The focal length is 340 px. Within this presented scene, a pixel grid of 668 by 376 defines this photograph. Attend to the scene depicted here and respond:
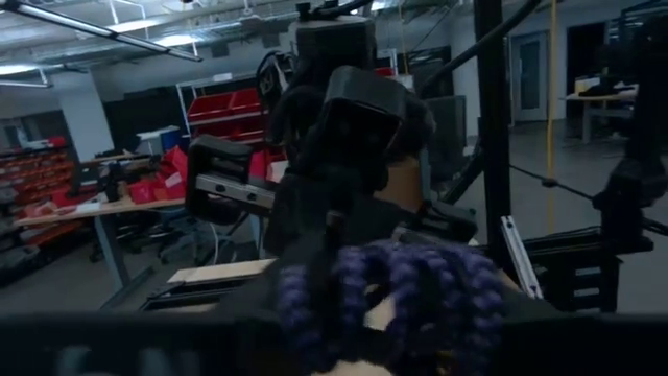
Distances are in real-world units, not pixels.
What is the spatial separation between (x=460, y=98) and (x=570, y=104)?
3002 mm

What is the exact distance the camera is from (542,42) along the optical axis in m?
4.719

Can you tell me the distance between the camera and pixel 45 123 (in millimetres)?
4403

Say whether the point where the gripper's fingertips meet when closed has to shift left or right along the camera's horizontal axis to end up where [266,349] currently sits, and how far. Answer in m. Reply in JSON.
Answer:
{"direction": "left", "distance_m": 0.020}

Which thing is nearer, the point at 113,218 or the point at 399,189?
the point at 399,189

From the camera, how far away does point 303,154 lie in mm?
210

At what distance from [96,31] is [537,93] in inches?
234.51

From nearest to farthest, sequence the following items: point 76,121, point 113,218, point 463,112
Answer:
point 113,218 → point 463,112 → point 76,121

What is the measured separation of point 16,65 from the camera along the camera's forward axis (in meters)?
4.380

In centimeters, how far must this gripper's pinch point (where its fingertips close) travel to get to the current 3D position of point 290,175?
10.3

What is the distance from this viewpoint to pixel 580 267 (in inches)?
26.14

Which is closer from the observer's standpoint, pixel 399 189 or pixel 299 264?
pixel 299 264

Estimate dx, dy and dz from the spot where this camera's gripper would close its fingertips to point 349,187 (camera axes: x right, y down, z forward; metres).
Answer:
(-0.003, -0.021, 0.095)

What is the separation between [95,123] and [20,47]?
1.208 m

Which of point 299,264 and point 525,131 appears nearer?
point 299,264

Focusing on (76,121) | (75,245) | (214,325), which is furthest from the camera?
(76,121)

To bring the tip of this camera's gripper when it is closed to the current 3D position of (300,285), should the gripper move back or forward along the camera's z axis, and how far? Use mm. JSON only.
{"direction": "back", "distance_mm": 39}

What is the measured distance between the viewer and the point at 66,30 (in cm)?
433.9

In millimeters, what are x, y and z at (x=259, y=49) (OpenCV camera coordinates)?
(-1106, -2033, 4826)

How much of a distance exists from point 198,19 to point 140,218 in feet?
8.780

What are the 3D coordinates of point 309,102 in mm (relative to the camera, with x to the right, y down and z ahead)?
(-20, -66, 254)

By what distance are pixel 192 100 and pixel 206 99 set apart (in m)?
0.289

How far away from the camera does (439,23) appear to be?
4.731 metres

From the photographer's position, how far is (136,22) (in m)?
4.201

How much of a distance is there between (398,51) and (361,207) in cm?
511.0

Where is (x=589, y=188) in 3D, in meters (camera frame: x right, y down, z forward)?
(2.515, -0.029, 3.329)

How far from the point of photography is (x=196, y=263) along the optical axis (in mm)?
3085
